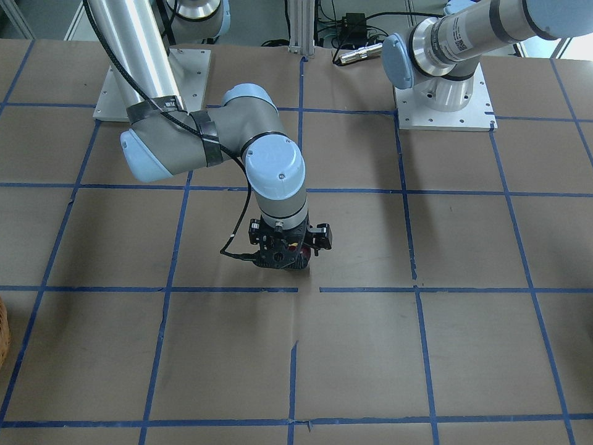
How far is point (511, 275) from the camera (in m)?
0.895
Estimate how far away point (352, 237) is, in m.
0.912
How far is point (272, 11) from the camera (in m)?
2.322
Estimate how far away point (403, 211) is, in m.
0.951
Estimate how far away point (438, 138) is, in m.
1.070
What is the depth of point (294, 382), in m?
0.767
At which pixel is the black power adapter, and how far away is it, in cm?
(352, 28), 228.6 cm
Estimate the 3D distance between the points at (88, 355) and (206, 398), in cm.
23.2
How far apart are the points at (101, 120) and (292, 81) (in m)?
0.481
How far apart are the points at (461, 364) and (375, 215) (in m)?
0.348
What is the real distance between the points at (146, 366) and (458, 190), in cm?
74.1
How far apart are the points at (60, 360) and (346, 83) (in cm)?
89.3
